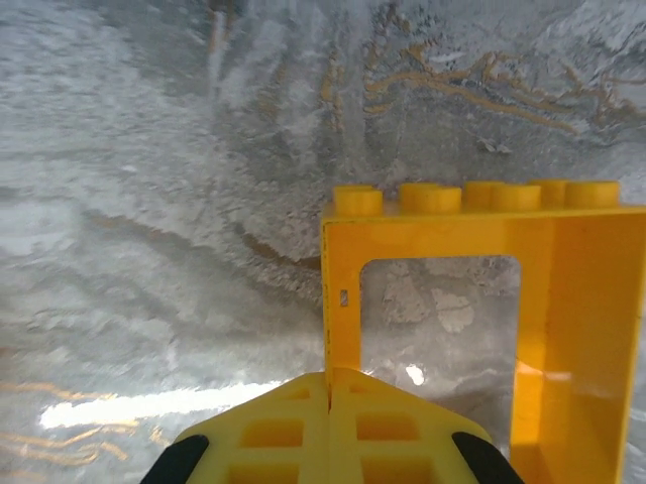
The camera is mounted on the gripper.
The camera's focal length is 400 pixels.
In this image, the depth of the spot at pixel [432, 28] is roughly 110 mm.
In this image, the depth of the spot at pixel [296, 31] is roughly 106 mm.
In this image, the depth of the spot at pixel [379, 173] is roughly 115 mm.
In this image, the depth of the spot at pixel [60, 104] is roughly 103 mm.
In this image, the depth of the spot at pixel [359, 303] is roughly 120 mm.
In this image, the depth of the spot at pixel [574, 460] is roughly 114 mm.
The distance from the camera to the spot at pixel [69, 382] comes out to 116 mm.
